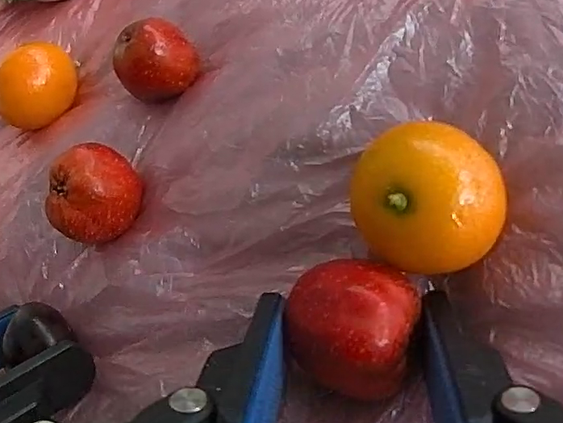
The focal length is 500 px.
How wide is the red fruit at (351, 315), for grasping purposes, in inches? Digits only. 1.1
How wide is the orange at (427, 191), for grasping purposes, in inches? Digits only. 1.4
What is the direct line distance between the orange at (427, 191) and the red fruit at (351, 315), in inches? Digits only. 1.2
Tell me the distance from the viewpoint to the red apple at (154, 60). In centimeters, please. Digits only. 16.2
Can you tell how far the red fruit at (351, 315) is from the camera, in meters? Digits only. 0.100
